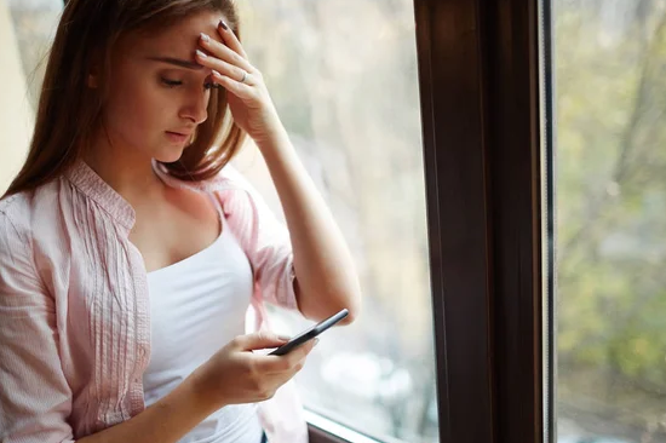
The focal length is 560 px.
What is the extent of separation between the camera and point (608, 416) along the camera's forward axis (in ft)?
2.52

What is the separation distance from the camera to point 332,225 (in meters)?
0.86

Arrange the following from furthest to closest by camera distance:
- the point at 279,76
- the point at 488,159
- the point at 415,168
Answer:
the point at 279,76, the point at 415,168, the point at 488,159

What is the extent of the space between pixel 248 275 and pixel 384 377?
0.34 metres

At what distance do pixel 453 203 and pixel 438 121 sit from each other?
112 millimetres

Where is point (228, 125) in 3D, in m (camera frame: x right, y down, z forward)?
(-0.17, -0.16, 0.93)

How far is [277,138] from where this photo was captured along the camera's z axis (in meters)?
0.85

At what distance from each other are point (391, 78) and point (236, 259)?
1.22 ft

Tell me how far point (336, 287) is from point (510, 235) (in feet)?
0.89

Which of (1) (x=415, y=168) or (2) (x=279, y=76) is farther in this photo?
(2) (x=279, y=76)

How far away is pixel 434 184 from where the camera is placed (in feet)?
2.57

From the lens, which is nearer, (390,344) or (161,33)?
(161,33)

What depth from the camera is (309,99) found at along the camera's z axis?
3.33 ft

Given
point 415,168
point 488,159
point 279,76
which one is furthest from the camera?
point 279,76

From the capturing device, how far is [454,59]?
71cm

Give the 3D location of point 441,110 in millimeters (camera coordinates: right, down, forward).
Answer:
(142, -145, 741)

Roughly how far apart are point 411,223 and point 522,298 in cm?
23

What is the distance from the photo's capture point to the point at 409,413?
102 centimetres

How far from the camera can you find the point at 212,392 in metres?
0.72

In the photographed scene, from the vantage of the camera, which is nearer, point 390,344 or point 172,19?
point 172,19

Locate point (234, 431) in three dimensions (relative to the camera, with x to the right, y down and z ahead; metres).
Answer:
(-0.15, 0.33, 0.89)

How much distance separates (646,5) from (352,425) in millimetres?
875

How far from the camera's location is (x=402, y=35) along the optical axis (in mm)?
838
